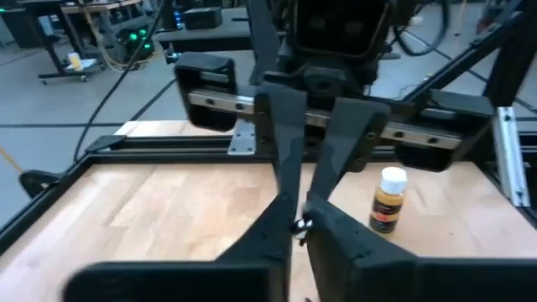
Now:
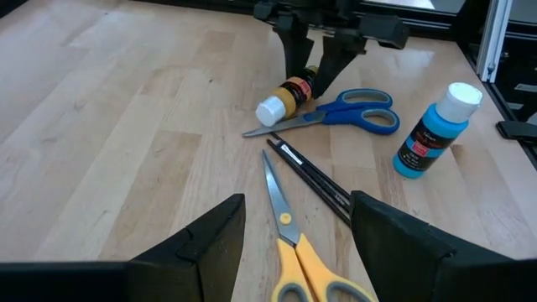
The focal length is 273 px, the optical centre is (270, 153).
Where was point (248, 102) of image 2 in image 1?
hidden
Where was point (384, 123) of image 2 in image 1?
hidden
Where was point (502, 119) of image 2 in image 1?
out of view
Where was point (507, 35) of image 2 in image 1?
[520, 150]
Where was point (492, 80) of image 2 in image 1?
[525, 204]
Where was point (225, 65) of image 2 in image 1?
hidden
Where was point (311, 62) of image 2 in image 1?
hidden
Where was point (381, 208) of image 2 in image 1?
on the gripper
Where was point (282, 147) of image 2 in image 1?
out of view
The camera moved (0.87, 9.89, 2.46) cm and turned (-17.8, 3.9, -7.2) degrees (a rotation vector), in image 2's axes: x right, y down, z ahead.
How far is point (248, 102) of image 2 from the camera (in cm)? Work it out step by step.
Same point in image 1: hidden, so can't triangulate
Estimated depth ≈ 33.0 cm
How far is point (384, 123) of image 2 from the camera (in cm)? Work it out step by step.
Same point in image 1: hidden, so can't triangulate
Estimated depth ≈ 32.5 cm
